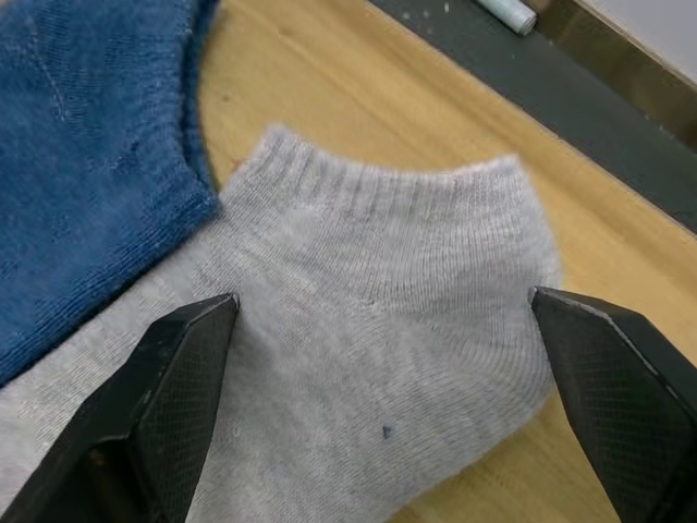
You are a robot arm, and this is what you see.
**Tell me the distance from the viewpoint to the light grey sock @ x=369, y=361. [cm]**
Its depth is about 10.1 cm.

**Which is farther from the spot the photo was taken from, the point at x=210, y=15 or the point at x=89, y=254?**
The point at x=210, y=15 sits farther back.

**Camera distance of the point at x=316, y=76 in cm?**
14.0 cm, roughly.

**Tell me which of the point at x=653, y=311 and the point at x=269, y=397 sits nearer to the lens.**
That would be the point at x=269, y=397.

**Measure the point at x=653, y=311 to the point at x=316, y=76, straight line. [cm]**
Around 12.7 cm.

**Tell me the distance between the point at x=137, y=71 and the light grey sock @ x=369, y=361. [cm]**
Close to 10.4 cm.

